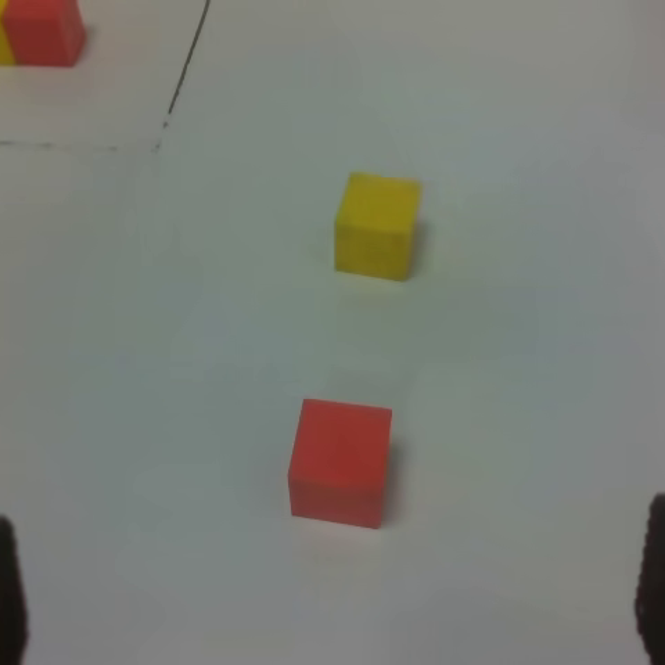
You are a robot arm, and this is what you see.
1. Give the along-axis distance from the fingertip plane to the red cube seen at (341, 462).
roughly 21.0 cm
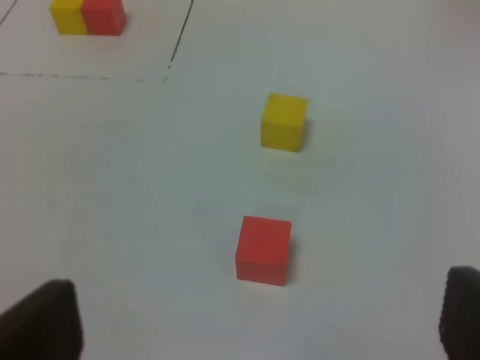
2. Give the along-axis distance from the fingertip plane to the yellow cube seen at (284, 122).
roughly 32.9 cm
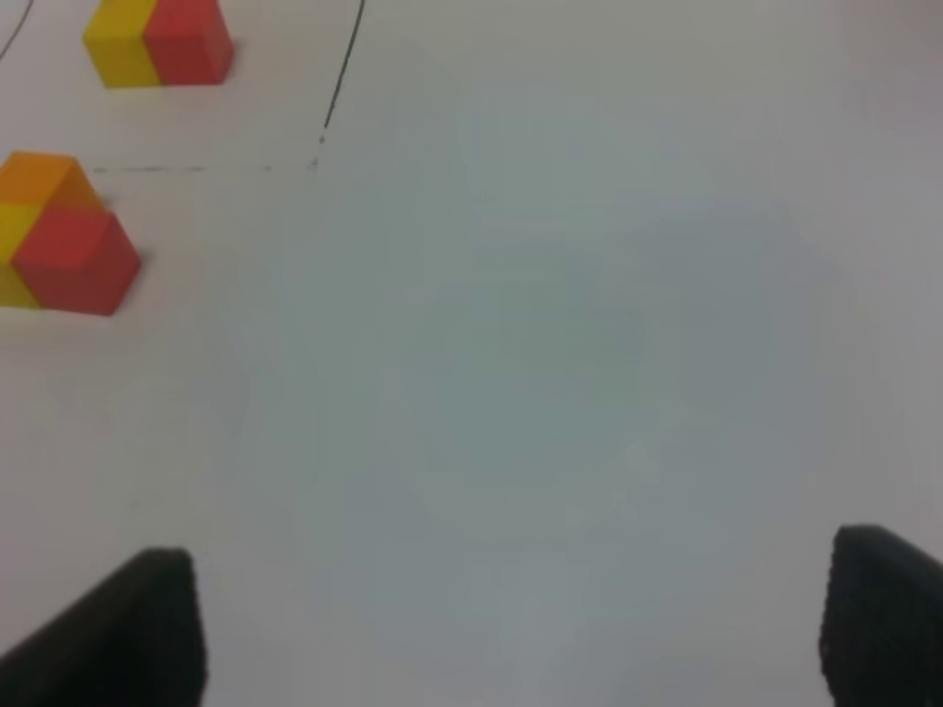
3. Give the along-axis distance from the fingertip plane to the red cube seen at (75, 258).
roughly 33.5 cm
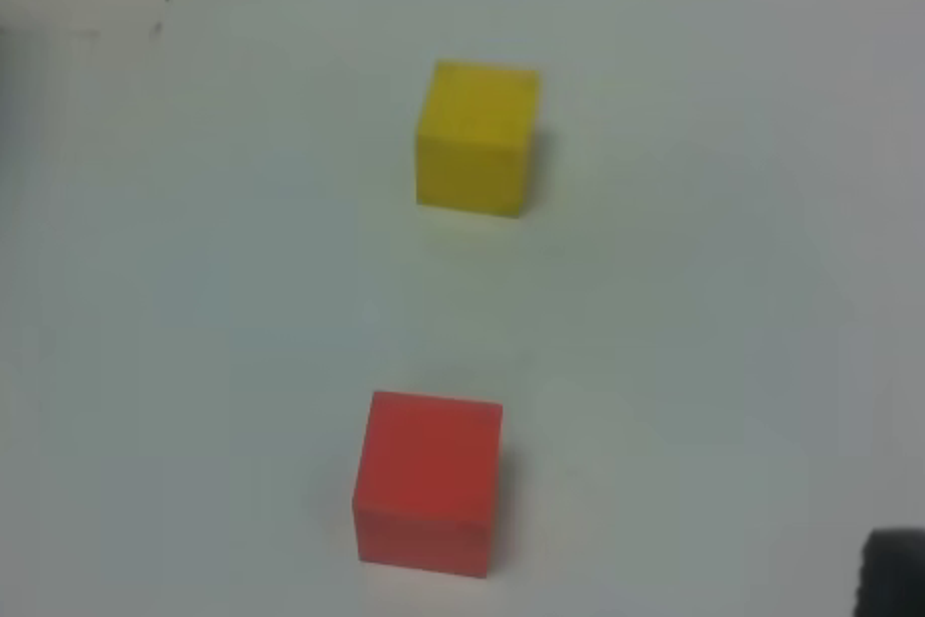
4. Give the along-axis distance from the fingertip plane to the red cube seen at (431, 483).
roughly 21.0 cm
